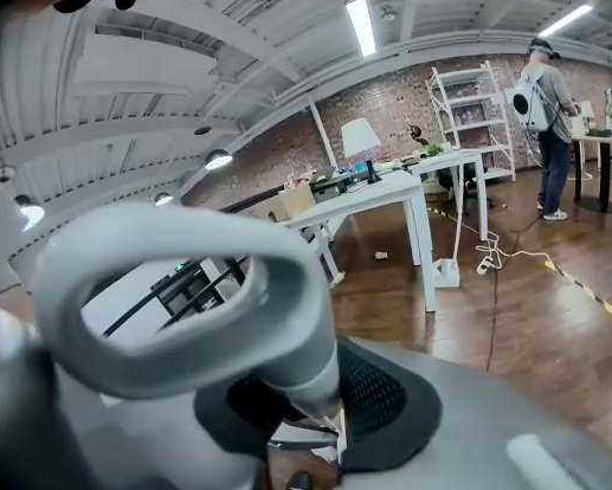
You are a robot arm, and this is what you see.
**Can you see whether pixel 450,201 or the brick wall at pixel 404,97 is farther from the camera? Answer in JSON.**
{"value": "brick wall at pixel 404,97"}

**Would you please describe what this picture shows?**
A wide-angle view of a brick-walled indoor workspace with a large grey loop-shaped part in the foreground, white tables and shelves behind it, and a person wearing a white backpack standing at the right.

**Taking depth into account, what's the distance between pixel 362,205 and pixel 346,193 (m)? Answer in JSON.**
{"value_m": 0.25}

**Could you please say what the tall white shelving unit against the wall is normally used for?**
Storing or displaying items

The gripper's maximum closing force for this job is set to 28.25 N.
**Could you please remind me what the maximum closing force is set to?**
28.25 N

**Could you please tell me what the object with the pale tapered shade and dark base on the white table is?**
A table lamp

